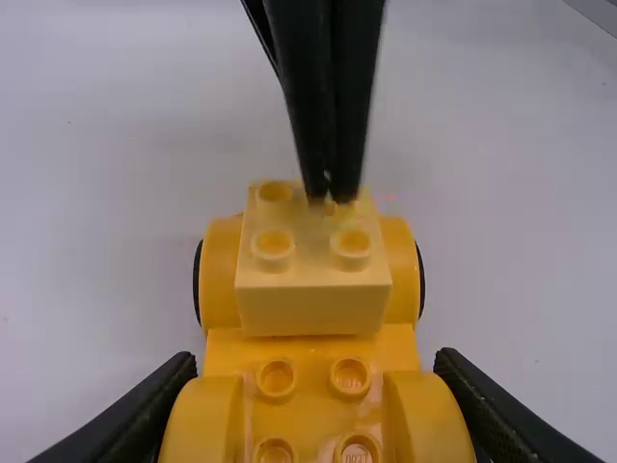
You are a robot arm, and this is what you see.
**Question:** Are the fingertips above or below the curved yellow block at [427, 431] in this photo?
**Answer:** In the photo, the fingertips are above the curved yellow block at [427, 431].

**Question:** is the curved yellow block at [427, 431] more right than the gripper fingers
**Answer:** Yes.

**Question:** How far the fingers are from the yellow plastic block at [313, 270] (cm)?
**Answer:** I estimate 3.0 cm.

